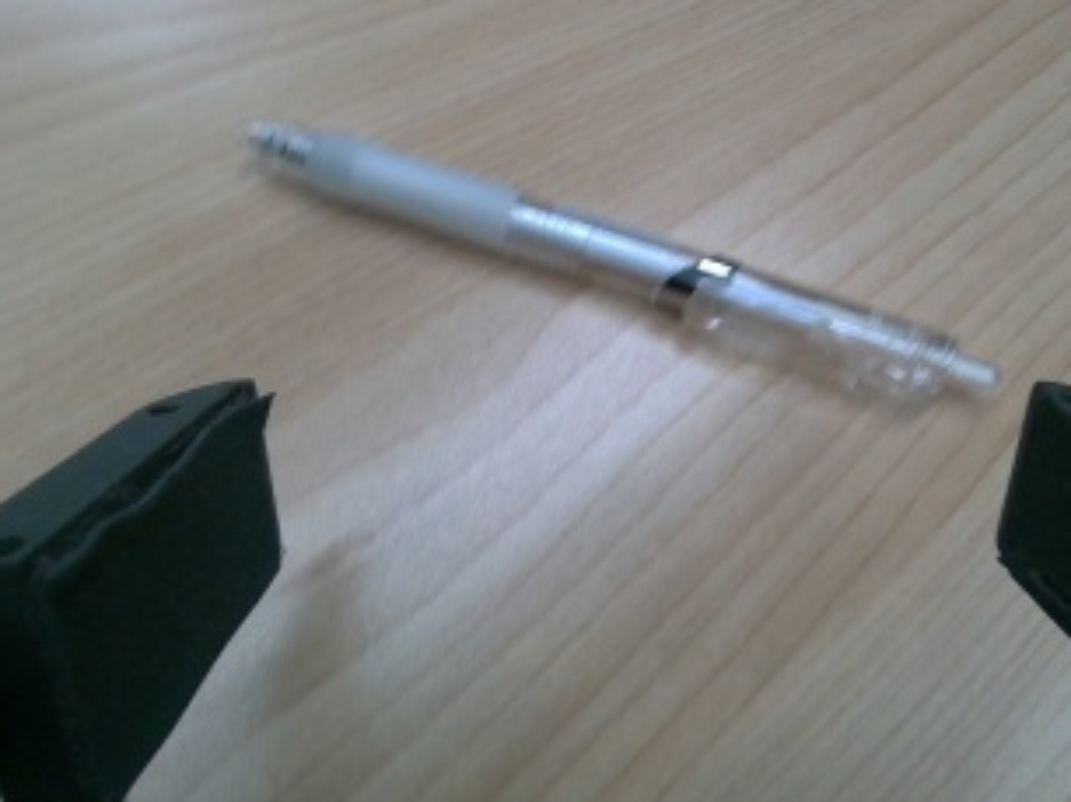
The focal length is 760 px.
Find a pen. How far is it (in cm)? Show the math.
Location: (852, 344)
Opposite edges: (250, 138), (987, 393)
Size in pixels = sqrt((987 - 250)^2 + (393 - 138)^2) = 780 px
Actual size: about 14.8 cm
Distance = focal length * actual size / size in pixels = 760 * 14.8 / 780 = 14.4 cm
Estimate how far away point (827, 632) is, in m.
0.12
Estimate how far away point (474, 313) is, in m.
0.14
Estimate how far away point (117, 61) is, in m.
0.15
